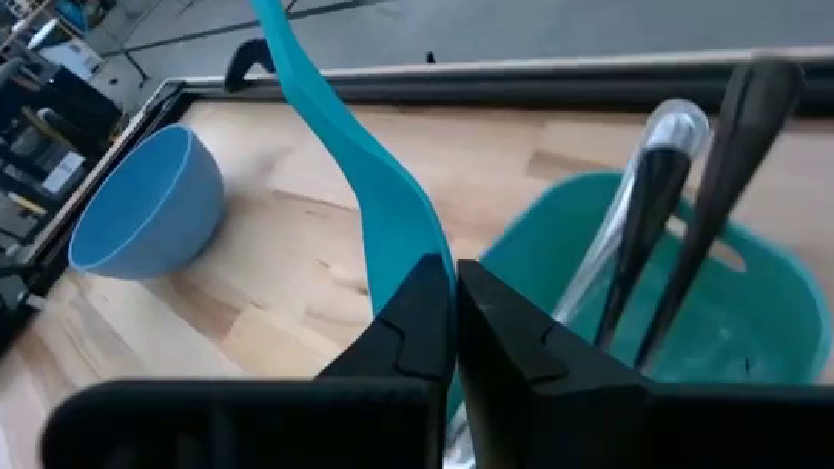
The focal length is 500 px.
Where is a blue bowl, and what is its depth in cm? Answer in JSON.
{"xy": [150, 244], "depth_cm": 38.7}
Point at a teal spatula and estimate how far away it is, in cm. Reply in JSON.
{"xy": [403, 232], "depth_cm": 11.5}
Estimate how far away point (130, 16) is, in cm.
522.0
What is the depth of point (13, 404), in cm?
48.9
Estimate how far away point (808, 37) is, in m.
1.207
